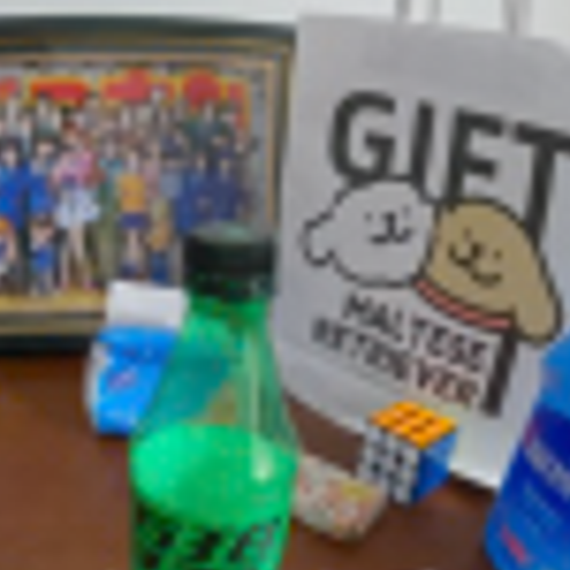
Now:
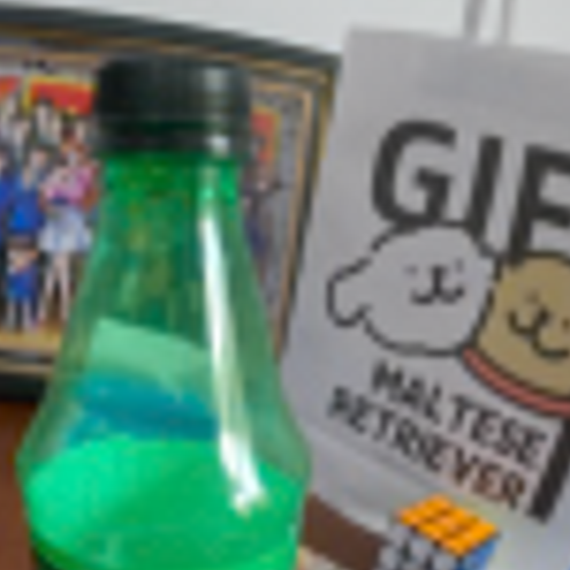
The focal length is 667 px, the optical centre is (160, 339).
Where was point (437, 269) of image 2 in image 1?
[388, 215]
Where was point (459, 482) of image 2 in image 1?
[422, 387]
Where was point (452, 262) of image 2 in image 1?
[400, 209]
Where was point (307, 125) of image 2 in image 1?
[274, 90]
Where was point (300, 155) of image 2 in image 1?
[270, 117]
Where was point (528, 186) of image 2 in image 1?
[457, 143]
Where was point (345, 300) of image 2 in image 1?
[317, 244]
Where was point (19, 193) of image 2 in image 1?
[32, 180]
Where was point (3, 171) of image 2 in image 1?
[17, 162]
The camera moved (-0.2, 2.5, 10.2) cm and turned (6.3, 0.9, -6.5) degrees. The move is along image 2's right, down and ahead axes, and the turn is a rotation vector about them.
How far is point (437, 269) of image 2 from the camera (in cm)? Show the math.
In image 1: (388, 215)
Lens distortion: too large to triangulate
Depth ≈ 41.5 cm
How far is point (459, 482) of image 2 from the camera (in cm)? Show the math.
In image 1: (422, 387)
Lens distortion: too large to triangulate
Depth ≈ 40.3 cm
